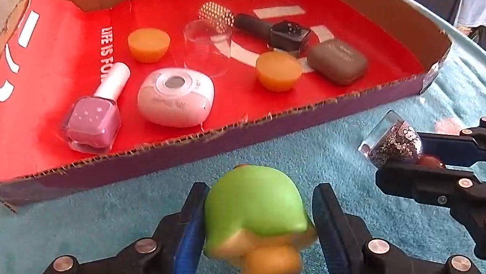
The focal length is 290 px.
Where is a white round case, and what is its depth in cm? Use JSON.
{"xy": [176, 96], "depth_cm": 17.6}
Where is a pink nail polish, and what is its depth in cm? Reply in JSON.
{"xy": [96, 112], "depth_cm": 16.4}
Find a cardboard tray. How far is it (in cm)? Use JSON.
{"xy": [189, 147], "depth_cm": 14.7}
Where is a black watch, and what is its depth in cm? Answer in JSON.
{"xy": [286, 36], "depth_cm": 25.4}
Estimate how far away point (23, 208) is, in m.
0.130
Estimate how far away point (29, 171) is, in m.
0.133
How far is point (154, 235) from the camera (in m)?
0.084
